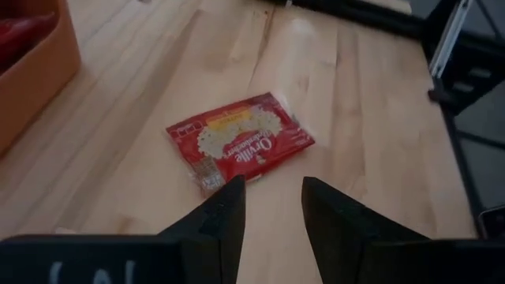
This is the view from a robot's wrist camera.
For the fingers to line up with the red popcorn bag near 238,143, the hand should shift 30 mm to the left.
To be level with the red popcorn bag near 238,143, the gripper must still advance 203 mm.
